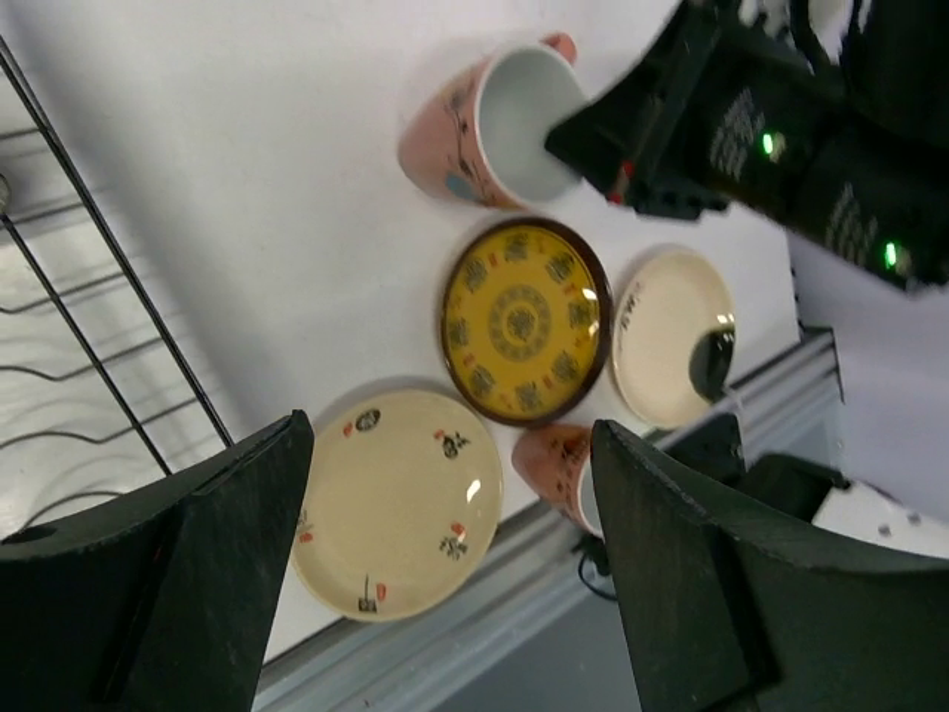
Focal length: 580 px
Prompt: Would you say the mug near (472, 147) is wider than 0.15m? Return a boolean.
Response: False

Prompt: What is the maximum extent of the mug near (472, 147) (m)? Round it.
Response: 0.11

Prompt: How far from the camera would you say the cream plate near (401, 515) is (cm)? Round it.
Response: 39

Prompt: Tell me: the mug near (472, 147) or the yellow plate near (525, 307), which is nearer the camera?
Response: mug

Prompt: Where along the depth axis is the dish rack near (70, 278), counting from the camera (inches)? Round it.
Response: 11

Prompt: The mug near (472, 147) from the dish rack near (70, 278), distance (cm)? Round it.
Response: 21

